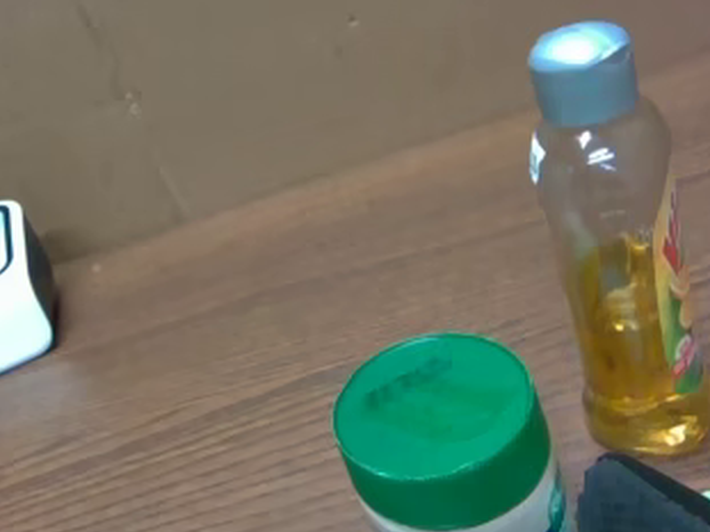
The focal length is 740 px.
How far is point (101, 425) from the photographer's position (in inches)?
16.90

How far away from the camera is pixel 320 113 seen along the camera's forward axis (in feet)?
1.97

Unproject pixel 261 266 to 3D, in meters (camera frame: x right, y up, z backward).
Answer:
(-0.069, 0.000, -0.535)

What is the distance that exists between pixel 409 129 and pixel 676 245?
35.2 centimetres

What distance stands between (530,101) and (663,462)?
36.1 centimetres

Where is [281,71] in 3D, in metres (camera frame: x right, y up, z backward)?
(-0.058, 0.154, -0.579)

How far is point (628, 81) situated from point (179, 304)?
356 millimetres

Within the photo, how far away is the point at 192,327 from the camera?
49.0 centimetres

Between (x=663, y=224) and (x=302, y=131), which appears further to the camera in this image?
(x=302, y=131)

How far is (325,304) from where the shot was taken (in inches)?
18.39

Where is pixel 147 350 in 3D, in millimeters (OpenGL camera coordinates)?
(-139, -57, -485)

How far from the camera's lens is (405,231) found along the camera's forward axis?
511mm

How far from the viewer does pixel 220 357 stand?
0.45m

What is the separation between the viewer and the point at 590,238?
271mm

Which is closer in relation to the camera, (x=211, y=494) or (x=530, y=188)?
(x=211, y=494)

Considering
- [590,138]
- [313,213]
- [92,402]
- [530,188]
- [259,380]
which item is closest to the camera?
[590,138]

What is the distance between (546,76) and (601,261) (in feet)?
0.23

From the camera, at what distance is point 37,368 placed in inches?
20.04

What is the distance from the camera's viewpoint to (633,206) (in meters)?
0.26

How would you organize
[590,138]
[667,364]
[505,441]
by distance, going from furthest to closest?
[667,364] > [590,138] > [505,441]

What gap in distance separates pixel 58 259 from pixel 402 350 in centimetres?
48.0

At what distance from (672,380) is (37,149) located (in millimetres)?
512

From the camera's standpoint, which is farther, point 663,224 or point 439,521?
point 663,224
